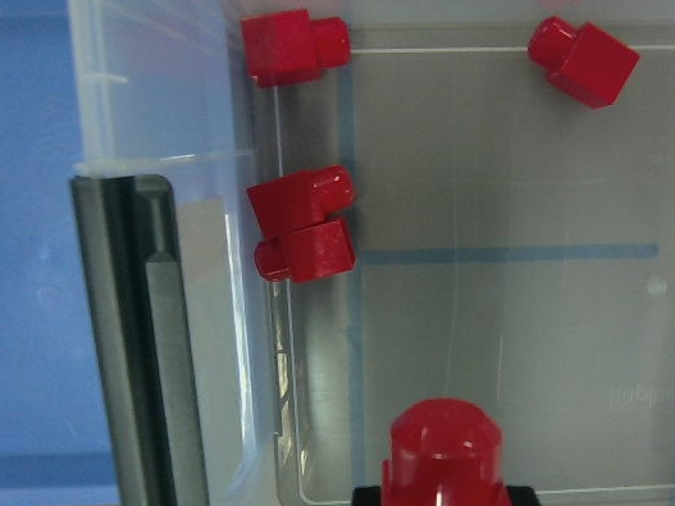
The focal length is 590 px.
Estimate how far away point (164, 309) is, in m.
0.221
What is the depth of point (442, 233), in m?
0.389
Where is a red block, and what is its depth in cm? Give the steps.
Location: (588, 63)
Opposite edges: (535, 31), (623, 85)
Apparent span = √((623 − 535)² + (85 − 31)²) = 103 px
Physical span ≈ 5.9 cm
Depth = focal length × physical span ÷ apparent span = 590 × 5.9 ÷ 103 = 33.8 cm
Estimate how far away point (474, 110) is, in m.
0.371
